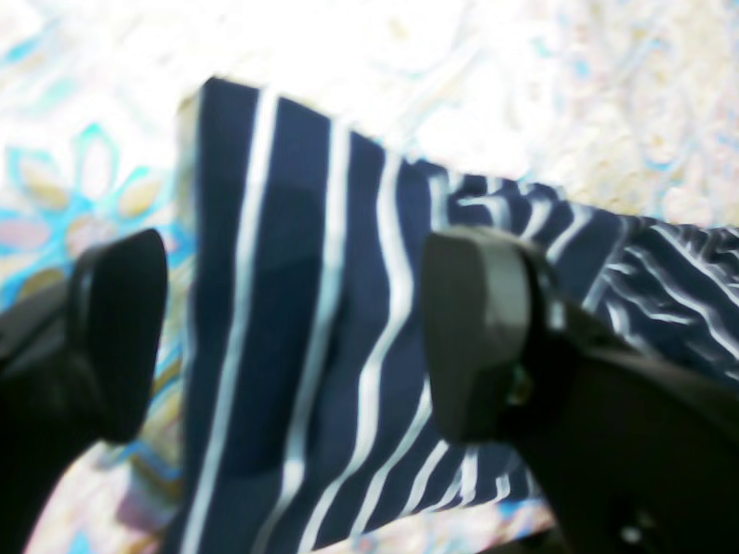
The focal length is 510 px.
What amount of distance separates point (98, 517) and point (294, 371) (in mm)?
85

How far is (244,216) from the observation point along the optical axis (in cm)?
18.3

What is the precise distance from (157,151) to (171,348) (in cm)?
6.9

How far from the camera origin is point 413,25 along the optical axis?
241 mm

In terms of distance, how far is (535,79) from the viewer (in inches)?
11.92

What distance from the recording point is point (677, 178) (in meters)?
0.427

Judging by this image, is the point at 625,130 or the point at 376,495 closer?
the point at 376,495

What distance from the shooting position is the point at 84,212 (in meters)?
0.154

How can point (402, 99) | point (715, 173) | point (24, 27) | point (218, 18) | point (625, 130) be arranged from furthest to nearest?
point (715, 173)
point (625, 130)
point (402, 99)
point (218, 18)
point (24, 27)

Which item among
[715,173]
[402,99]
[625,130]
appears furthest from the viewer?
[715,173]

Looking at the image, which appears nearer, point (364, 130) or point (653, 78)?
point (364, 130)

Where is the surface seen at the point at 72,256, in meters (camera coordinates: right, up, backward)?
(-0.095, 0.007, -0.152)

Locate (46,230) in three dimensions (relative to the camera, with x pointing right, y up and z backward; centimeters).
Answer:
(-10.1, 1.5, -14.7)

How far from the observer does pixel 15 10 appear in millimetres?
142

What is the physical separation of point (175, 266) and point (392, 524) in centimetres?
16.7

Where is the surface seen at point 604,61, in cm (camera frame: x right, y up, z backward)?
(15.2, 14.0, -35.3)

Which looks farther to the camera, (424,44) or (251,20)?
(424,44)

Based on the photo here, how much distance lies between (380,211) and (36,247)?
13.3 centimetres

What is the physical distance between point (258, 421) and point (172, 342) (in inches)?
1.79

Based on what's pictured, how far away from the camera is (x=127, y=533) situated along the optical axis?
0.539 ft

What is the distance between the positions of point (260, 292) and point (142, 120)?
0.073 meters

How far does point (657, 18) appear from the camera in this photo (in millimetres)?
400

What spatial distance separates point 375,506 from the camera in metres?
0.228
